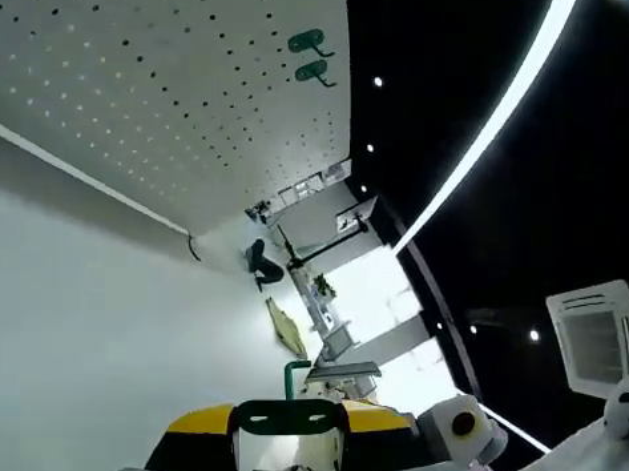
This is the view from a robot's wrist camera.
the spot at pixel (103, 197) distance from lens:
0.29 m
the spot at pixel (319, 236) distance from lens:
5.62 m
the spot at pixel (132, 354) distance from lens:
0.21 m
